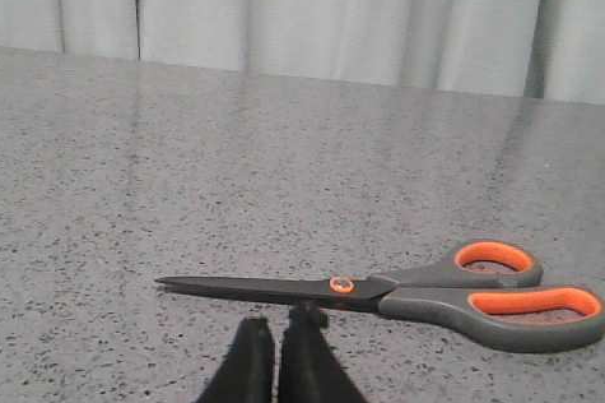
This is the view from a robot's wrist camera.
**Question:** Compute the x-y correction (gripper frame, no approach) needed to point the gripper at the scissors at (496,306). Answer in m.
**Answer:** 0.099m right, 0.078m down

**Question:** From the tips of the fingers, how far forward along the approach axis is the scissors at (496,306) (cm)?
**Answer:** 14.6cm

